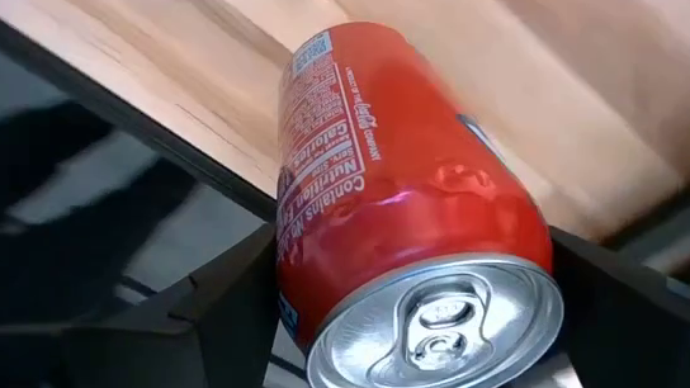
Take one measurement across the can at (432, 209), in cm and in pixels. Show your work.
Physical size ≈ 5.7 cm
Opposite edges: (277, 211), (536, 208)
Size in the image = √((536 − 277)² + (211 − 208)²) = 259 px
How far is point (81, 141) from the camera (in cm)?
27.1
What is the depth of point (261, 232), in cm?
9.6
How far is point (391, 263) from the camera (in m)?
0.071
